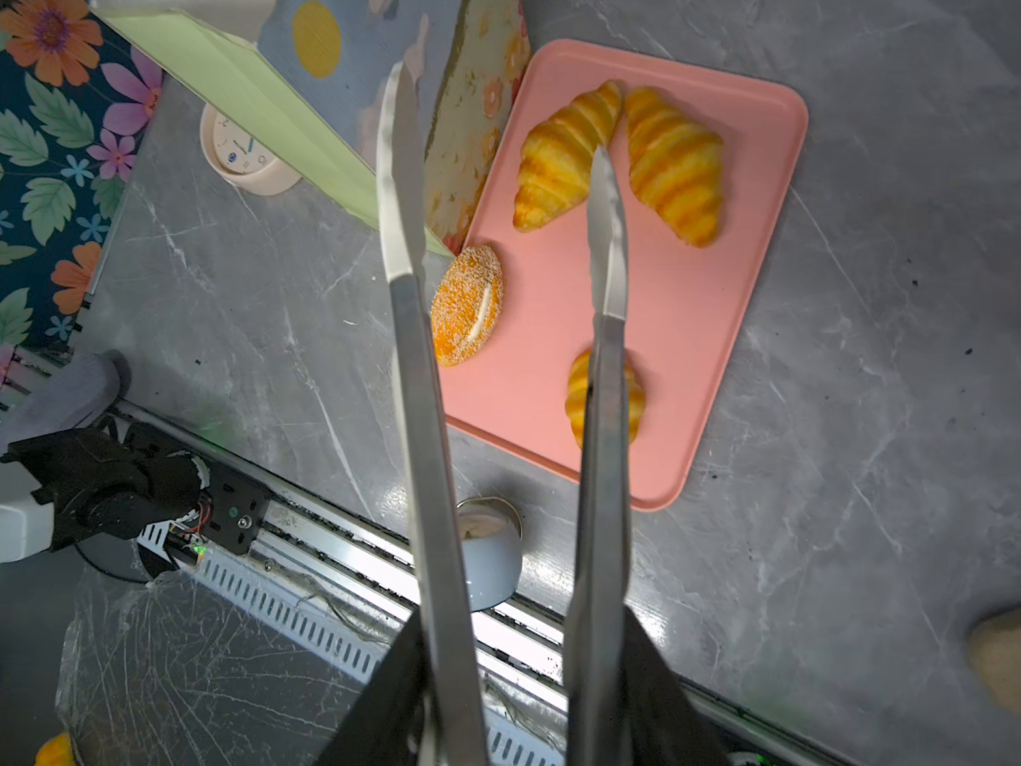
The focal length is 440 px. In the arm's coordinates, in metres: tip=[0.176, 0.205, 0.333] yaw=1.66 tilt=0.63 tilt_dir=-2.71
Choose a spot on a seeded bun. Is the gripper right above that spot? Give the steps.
Seeded bun: at (468, 304)
Where the gripper would land: (514, 627)
Gap right in the picture ~ -0.107 m
Gap up in the picture ~ 0.145 m
Picture right, in the arm's axes = (cos(yaw), sin(yaw)) = (cos(1.66), sin(1.66)) = (-0.089, 0.996)
Picture up, in the arm's axes = (-sin(yaw), cos(yaw)) = (-0.996, -0.089)
Move = gap right * picture right + gap up * picture up = -0.107 * (-0.089, 0.996) + 0.145 * (-0.996, -0.089) = (-0.135, -0.119) m
Target = tip + move = (0.176, 0.205) + (-0.135, -0.119) = (0.041, 0.086) m
Distance to move = sqrt((-0.135)**2 + (-0.119)**2) = 0.180 m
Lined up (within 0.02 m)? 0.180 >= 0.02, so no
